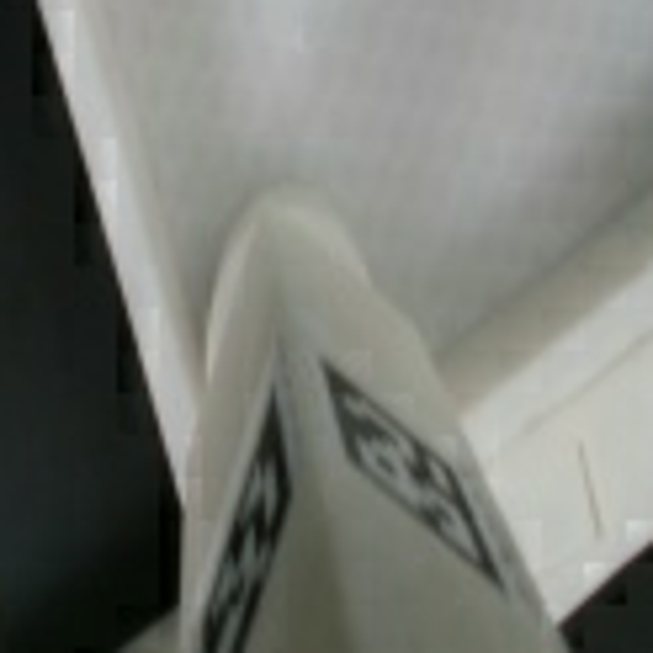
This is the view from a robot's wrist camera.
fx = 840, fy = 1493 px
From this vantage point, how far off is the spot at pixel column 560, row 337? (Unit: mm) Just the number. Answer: 162
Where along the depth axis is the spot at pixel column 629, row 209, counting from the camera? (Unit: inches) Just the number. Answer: 7.3
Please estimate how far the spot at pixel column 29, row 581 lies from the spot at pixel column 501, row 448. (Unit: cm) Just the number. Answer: 10.4
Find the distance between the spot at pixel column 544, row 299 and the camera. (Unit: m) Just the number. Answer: 0.177
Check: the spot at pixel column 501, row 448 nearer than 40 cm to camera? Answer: yes
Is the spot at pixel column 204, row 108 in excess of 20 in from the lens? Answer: no
